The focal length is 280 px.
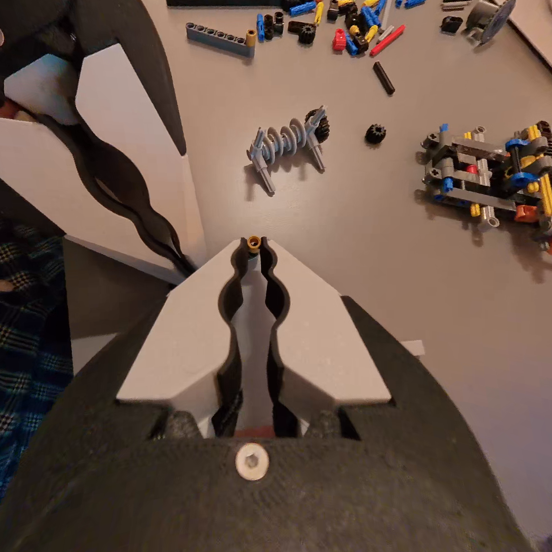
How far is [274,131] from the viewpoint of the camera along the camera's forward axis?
175 mm

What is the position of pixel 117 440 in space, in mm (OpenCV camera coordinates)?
(-32, 33, 54)

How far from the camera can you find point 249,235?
172 mm

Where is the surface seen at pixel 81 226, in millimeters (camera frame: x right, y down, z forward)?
(-79, -20, 105)

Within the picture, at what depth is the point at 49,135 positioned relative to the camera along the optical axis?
90 millimetres

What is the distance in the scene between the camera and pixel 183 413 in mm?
59

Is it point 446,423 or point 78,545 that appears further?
point 446,423

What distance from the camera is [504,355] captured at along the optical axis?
0.573 ft

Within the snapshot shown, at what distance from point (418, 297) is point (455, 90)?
0.184m

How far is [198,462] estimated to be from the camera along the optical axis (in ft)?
0.161

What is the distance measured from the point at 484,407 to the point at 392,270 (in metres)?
0.087

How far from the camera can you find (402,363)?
0.076 meters

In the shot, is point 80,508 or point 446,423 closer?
point 80,508

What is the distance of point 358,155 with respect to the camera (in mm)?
201

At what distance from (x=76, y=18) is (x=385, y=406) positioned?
145mm

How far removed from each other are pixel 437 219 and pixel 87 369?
0.211 meters

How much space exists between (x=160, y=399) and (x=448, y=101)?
11.31 inches

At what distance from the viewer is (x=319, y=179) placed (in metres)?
0.191

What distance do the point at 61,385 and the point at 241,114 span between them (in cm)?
22.6

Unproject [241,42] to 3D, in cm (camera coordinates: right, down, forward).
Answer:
(-2.7, -18.0, 20.8)
